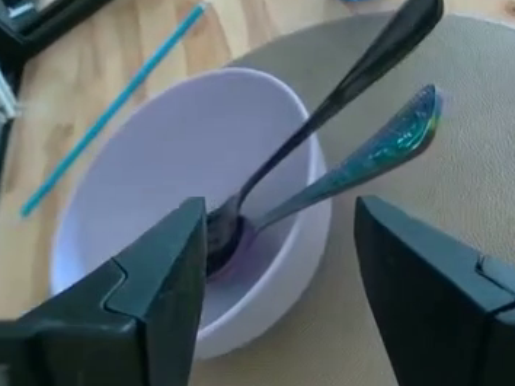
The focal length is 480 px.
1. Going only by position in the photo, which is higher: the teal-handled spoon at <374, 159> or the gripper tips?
the teal-handled spoon at <374, 159>
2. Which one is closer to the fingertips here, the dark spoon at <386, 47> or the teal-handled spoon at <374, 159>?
the teal-handled spoon
